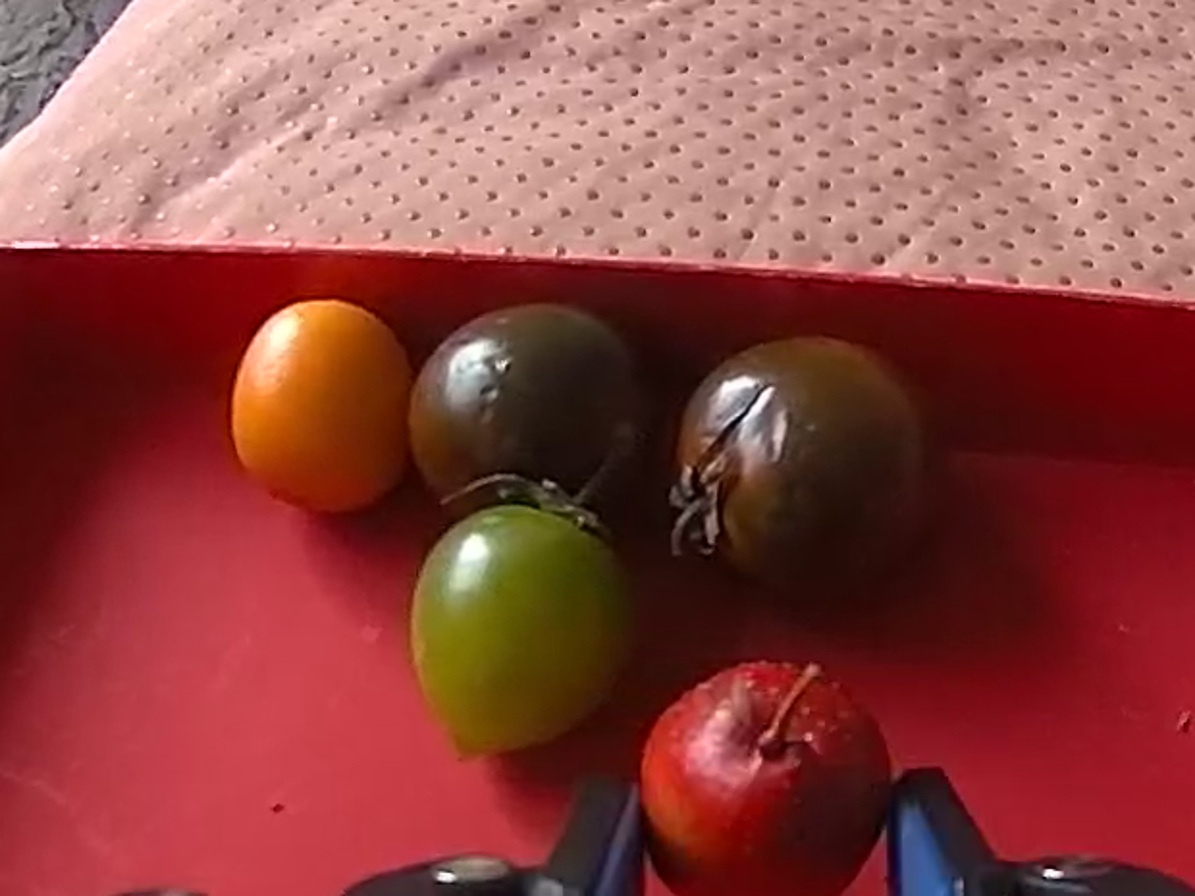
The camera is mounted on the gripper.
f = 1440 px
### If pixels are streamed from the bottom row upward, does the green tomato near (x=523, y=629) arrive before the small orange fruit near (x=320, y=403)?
Yes

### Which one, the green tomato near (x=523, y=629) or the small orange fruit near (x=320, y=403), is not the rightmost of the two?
The small orange fruit

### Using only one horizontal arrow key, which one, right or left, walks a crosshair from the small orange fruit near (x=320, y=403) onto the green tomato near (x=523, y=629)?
Right

